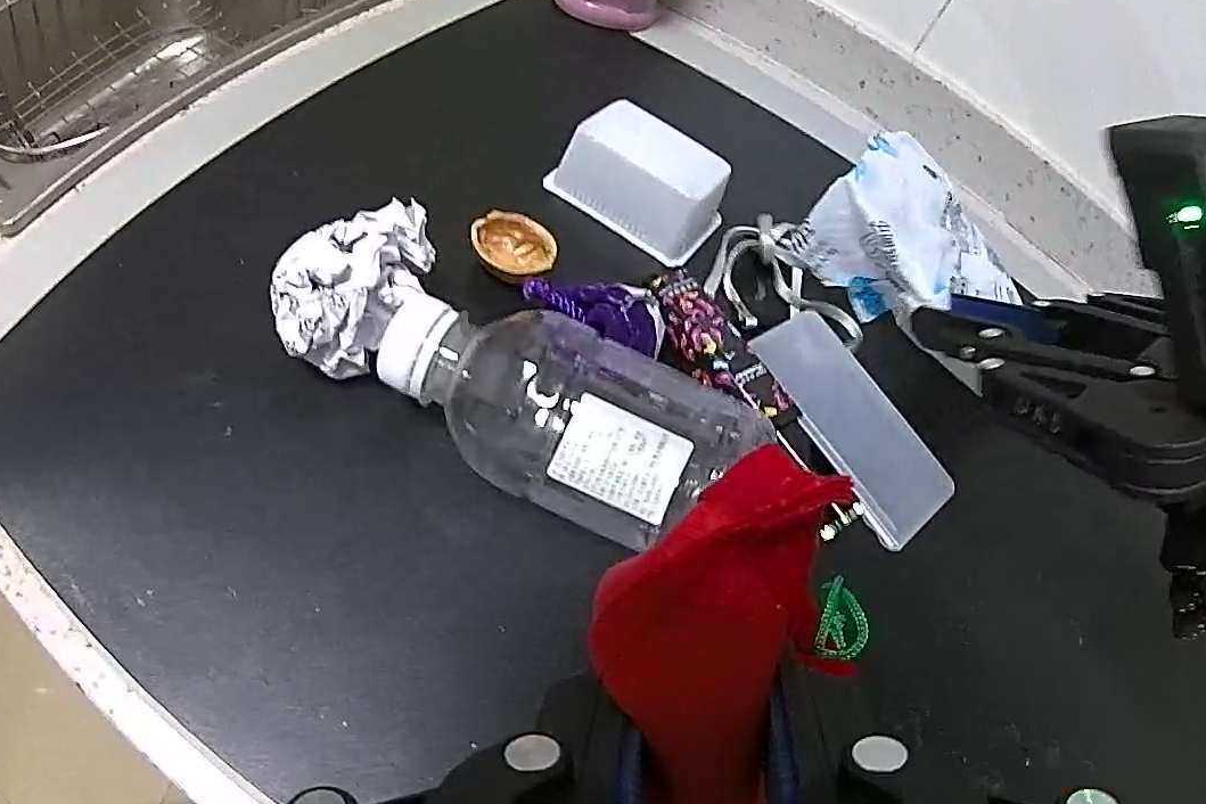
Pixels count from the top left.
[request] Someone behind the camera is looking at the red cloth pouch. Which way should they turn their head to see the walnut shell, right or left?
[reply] left
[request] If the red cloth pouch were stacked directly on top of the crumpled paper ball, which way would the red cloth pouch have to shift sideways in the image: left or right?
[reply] left
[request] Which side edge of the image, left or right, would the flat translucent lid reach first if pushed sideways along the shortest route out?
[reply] right
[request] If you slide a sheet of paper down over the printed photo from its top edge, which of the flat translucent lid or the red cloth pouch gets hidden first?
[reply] the flat translucent lid
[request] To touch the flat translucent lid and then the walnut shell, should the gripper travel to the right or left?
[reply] left
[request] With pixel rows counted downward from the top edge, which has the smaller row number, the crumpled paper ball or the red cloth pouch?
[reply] the crumpled paper ball
